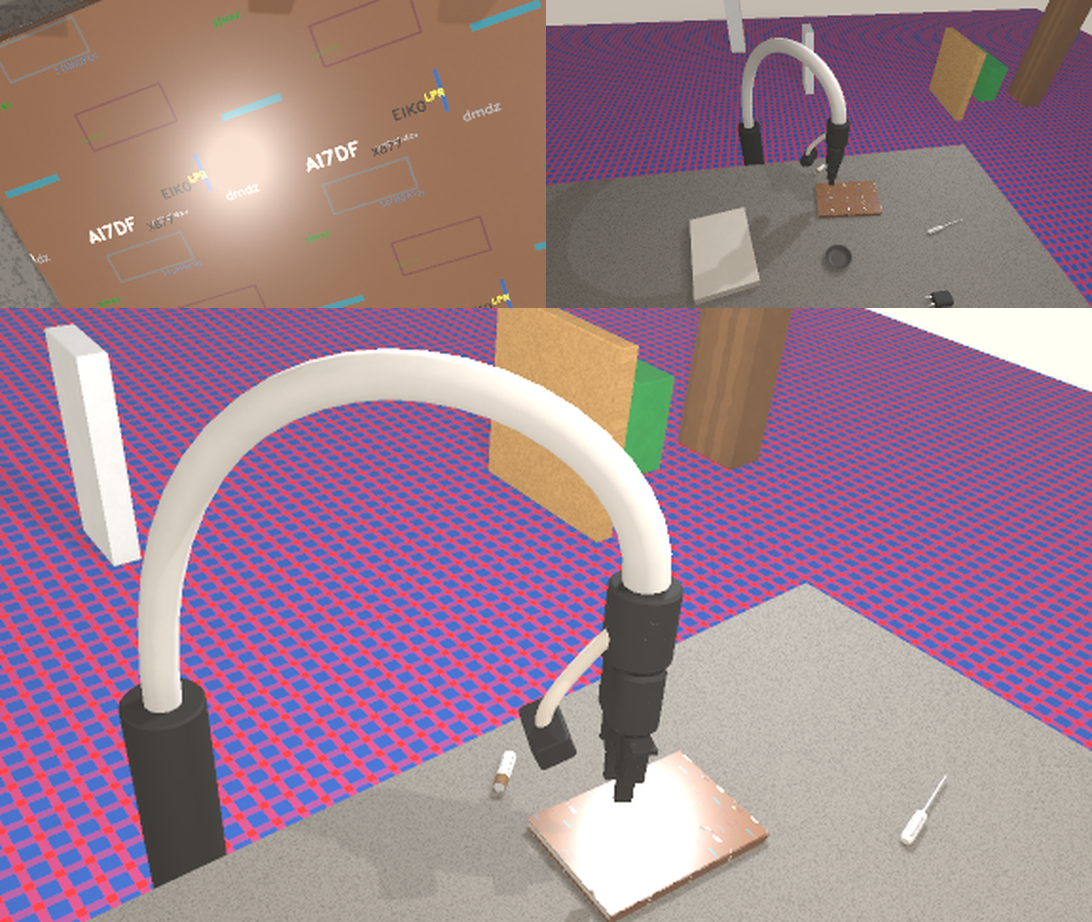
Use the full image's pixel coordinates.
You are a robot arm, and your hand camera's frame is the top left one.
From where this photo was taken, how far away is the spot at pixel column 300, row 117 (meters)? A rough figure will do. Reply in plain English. From where the picture was taken, the spot at pixel column 300, row 117 is about 0.16 m away.
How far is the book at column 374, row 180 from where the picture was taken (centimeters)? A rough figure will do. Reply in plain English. From where the picture was taken, the book at column 374, row 180 is about 16 cm away.
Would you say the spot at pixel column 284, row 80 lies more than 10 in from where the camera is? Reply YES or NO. NO
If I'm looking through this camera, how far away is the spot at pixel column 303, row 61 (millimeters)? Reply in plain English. In this image, the depth of the spot at pixel column 303, row 61 is roughly 153 mm.
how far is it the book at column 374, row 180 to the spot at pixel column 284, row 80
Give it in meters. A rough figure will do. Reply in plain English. In the real scene, the book at column 374, row 180 and the spot at pixel column 284, row 80 are separated by 0.03 m, point to point.
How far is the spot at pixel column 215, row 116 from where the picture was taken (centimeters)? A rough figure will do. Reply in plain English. The z-distance from the camera to the spot at pixel column 215, row 116 is 16 cm.
